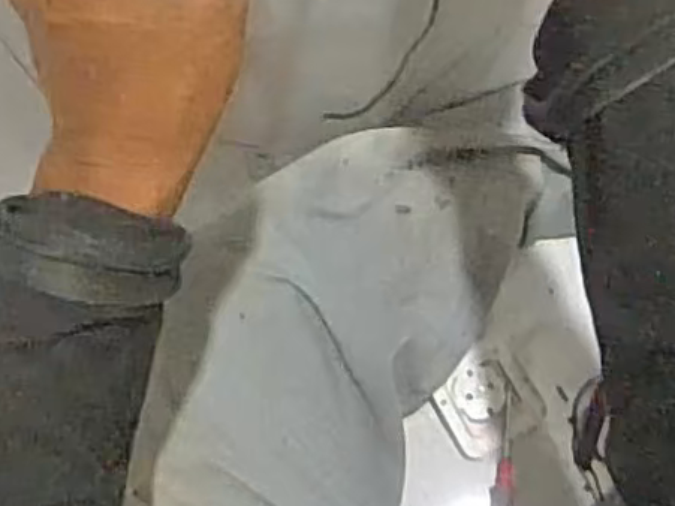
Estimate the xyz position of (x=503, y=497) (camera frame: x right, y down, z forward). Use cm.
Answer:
(12.8, 18.9, 67.8)

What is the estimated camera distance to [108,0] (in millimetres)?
295

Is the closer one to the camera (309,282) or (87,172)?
(87,172)

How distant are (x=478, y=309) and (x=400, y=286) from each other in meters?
0.079

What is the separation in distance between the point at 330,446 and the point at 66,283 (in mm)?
294

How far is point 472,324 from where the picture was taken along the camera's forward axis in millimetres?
670

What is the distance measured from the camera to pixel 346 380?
581 mm

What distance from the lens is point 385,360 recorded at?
0.600 metres

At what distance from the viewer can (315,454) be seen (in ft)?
1.832

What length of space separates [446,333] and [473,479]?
0.129 meters

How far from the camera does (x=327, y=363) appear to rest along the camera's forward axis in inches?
22.41

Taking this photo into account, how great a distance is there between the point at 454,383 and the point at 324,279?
187 millimetres

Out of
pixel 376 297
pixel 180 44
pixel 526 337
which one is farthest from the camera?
pixel 526 337

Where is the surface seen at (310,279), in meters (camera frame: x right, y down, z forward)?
(-0.017, 0.017, 0.565)

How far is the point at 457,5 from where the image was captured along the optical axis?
640mm

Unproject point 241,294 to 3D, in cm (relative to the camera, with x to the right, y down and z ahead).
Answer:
(-5.7, 2.4, 52.9)

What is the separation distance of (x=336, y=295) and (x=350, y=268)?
2.5cm

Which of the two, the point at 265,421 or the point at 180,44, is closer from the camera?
the point at 180,44

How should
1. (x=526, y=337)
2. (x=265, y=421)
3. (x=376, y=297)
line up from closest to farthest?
(x=265, y=421) < (x=376, y=297) < (x=526, y=337)

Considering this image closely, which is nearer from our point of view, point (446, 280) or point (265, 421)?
point (265, 421)

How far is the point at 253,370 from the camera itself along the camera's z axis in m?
0.533

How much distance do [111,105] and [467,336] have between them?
41.9 cm

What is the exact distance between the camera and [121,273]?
32.3 cm
